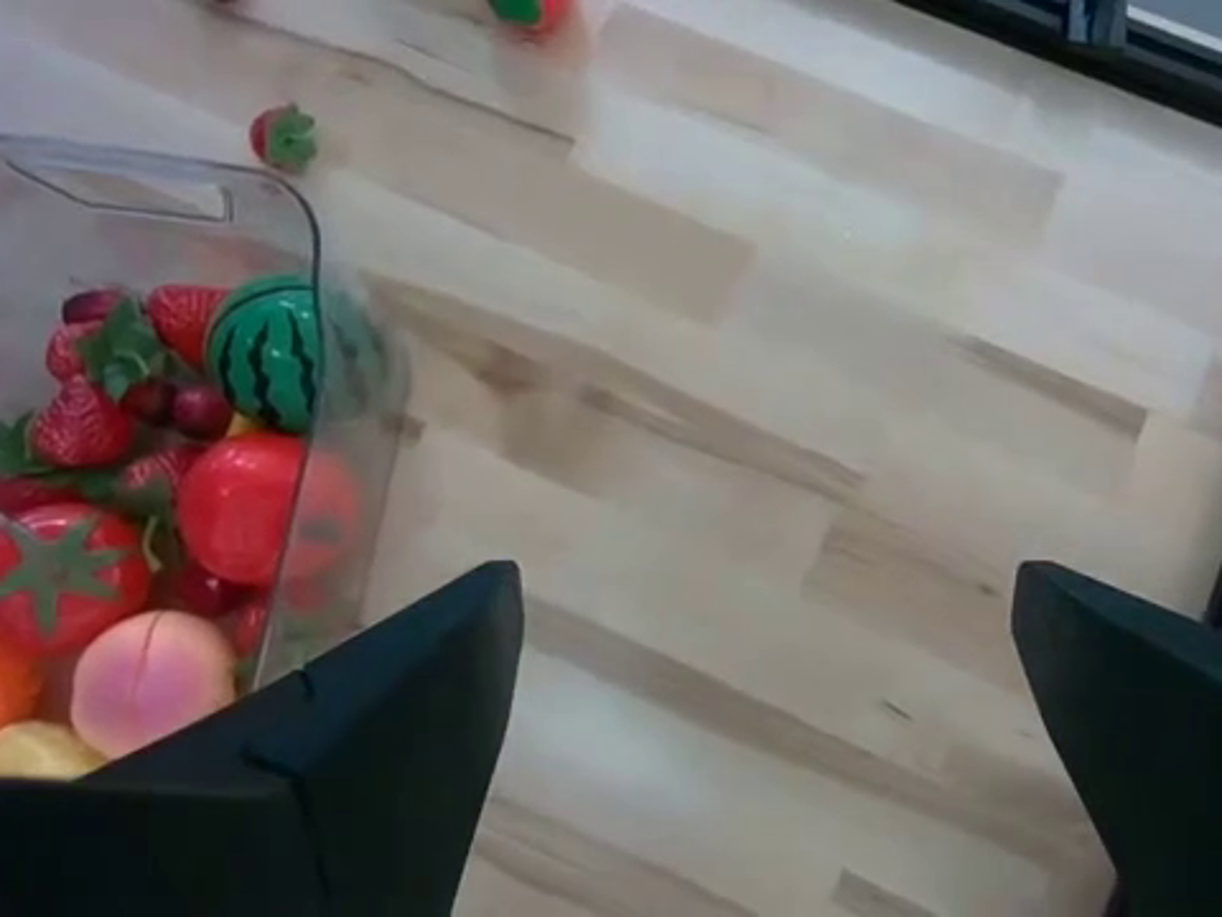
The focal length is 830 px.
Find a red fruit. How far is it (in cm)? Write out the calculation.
Position in the image: (82, 431)
Opposite edges: (48, 404), (110, 461)
Apparent size = √((110 - 48)² + (461 - 404)²) = 84 px
True size ≈ 3.1 cm
Distance from the camera = focal length · true size / apparent size = 830 · 3.1 / 84 = 30.6 cm
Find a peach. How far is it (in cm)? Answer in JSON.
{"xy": [154, 683], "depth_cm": 28.6}
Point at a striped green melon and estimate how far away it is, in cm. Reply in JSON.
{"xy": [278, 365], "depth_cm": 29.8}
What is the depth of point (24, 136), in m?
0.38
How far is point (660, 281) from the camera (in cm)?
36.3
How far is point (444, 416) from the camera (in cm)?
35.2
